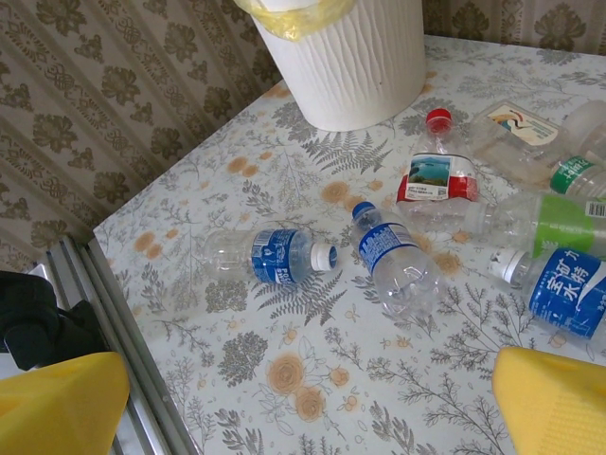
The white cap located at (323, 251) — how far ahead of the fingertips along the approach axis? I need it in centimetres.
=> The along-axis distance from the fingertips to the white cap located at (323, 251) works out to 28.5 cm.
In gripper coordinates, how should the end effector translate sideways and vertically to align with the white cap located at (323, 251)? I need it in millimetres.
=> In the tool frame, pointing the fingers straight at the white cap located at (323, 251) calls for a shift of 20 mm to the right and 123 mm down.
